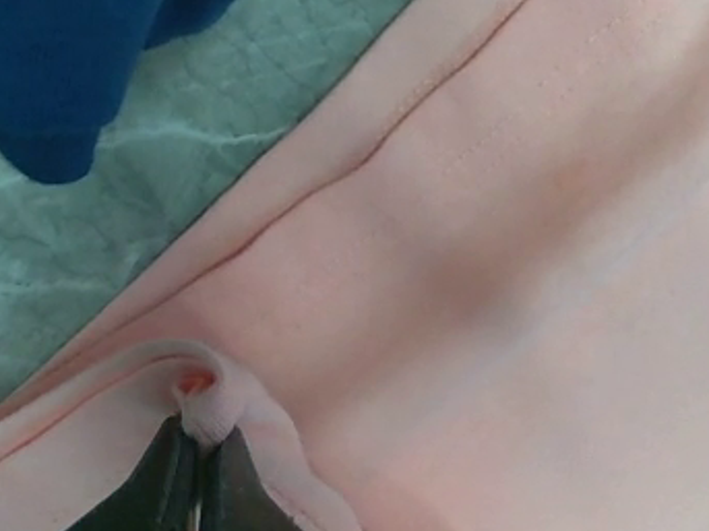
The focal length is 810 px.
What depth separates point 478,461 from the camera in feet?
0.75

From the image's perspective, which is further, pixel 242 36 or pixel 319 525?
pixel 319 525

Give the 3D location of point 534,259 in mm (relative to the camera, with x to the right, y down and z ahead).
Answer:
(45, -1, 213)

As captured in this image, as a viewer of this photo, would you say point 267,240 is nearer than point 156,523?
No

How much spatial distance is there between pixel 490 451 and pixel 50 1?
176 millimetres

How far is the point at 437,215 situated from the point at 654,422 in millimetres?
102

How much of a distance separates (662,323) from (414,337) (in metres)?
0.07

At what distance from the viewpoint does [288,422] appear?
0.20m

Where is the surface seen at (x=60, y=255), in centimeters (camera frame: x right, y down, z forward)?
(-6.3, -0.2, 16.7)

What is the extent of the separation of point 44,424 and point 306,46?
10.1 centimetres

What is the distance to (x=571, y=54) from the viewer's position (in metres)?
0.20

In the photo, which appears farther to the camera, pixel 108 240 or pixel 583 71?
pixel 583 71

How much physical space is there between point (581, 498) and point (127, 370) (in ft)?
0.48

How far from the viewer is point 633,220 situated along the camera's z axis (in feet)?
0.72

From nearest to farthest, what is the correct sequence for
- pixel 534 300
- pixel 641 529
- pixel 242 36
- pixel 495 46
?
pixel 242 36
pixel 495 46
pixel 534 300
pixel 641 529

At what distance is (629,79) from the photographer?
0.680 ft

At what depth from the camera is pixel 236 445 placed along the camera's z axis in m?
0.12

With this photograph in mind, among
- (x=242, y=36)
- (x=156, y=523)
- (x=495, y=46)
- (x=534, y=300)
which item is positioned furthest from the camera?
(x=534, y=300)

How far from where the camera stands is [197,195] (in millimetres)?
175

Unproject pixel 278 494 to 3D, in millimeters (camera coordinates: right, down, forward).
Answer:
(-19, 58, 200)

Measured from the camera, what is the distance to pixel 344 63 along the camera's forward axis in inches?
7.06

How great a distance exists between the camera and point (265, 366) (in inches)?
7.64

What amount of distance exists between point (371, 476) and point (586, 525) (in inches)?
3.08
